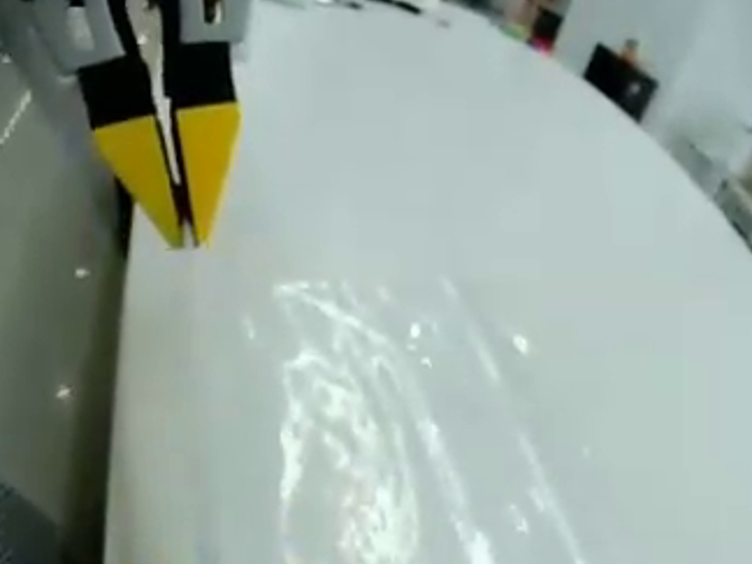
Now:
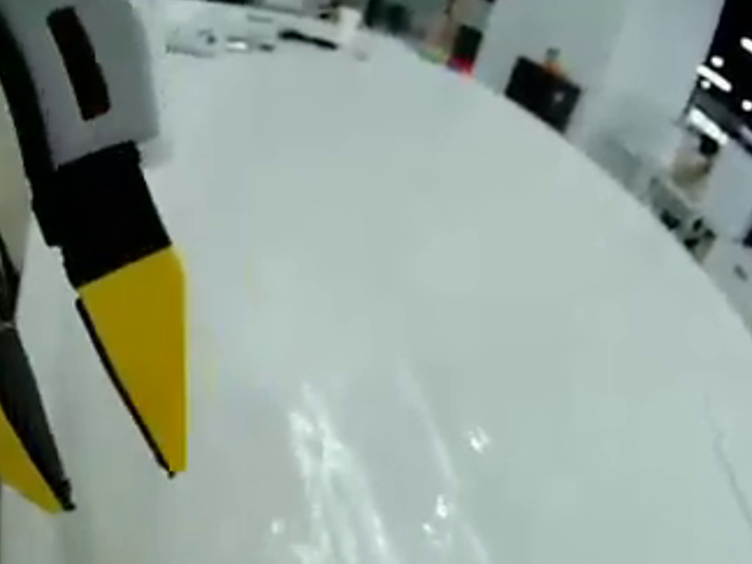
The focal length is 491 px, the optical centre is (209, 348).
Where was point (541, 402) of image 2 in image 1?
[601, 334]
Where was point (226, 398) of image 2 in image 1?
[323, 275]
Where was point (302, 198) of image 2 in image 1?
[390, 131]
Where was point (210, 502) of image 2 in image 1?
[307, 357]
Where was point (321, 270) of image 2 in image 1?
[407, 189]
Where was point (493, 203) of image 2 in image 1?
[563, 164]
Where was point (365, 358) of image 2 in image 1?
[446, 264]
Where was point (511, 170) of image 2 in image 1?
[582, 141]
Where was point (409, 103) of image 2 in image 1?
[488, 69]
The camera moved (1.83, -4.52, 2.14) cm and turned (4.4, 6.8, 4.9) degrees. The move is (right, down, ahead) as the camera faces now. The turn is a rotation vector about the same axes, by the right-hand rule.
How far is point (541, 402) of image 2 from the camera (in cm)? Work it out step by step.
Match in image 1: (601, 334)
Lens distortion: too large to triangulate
Depth ≈ 26.1 cm
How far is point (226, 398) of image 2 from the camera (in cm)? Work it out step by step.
Match in image 1: (323, 275)
Lens distortion: small
Without the rotation = (323, 275) rotated by (-4.4, -6.8, -4.9) degrees = (257, 307)
Shift in y = 307 - 398 = -91 px
Pixels from centre = 307 - 348 = -41 px
Depth = (focal length × move down - pixels from centre × move ahead) / shift = (491 × (-4.52) - (-41) × 2.14) / (-91) = (-2219.32 - (-87.74)) / (-91) = -2131.58 / (-91) = 23.4 cm
